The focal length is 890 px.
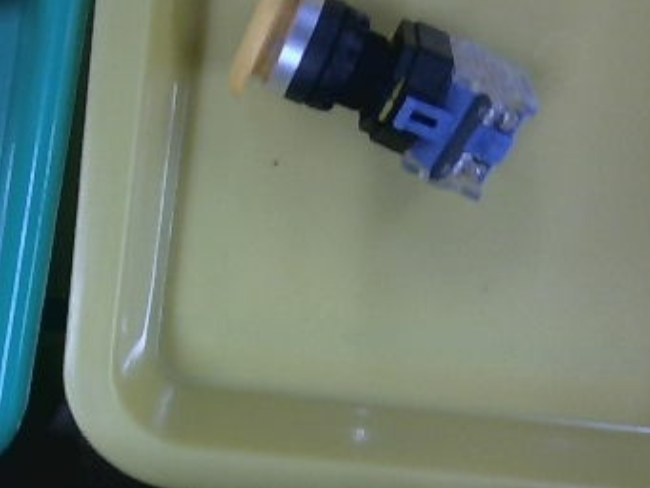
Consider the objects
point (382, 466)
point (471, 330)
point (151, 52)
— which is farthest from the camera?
point (471, 330)

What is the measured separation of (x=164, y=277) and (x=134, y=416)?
0.04m

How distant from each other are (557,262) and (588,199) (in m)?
0.02

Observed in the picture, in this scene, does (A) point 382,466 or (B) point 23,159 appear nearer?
(B) point 23,159

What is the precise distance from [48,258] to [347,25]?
0.334 feet

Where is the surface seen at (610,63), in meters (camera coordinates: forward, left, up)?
(0.273, -0.084, 0.053)

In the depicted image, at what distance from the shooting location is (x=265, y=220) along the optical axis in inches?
10.55

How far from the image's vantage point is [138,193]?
238 mm

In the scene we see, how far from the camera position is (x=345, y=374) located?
28.2 cm

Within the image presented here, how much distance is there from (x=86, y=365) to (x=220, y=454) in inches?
1.83

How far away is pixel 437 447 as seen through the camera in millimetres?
273

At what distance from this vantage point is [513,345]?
11.33 inches

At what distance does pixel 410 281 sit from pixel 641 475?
0.09 meters

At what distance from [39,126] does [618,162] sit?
0.563 ft

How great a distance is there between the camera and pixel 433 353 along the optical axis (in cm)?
28.4

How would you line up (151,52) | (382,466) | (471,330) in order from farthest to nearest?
(471,330) > (382,466) > (151,52)

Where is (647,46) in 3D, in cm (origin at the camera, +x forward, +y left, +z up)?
(27.3, -9.4, 5.8)

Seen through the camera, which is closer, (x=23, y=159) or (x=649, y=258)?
(x=23, y=159)

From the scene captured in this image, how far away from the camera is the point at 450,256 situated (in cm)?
27.9

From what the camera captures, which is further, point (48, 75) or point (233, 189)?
point (233, 189)

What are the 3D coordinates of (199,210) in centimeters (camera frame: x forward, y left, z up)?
(26.4, 3.8, 1.0)

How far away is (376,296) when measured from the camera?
0.911 feet

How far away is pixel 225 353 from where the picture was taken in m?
0.27
